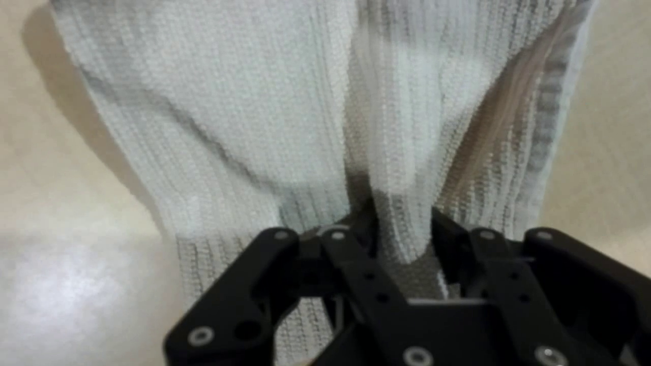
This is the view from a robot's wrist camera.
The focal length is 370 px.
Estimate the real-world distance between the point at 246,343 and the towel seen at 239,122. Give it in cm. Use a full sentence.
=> The distance of the point at 246,343 from the towel seen at 239,122 is about 9 cm.
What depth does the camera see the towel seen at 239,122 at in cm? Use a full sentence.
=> The distance from the camera to the towel seen at 239,122 is 15 cm.
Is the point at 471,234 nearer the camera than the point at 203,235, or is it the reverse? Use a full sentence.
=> Between the point at 203,235 and the point at 471,234, the nearer to the camera turns out to be the point at 471,234.
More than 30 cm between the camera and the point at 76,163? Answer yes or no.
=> No
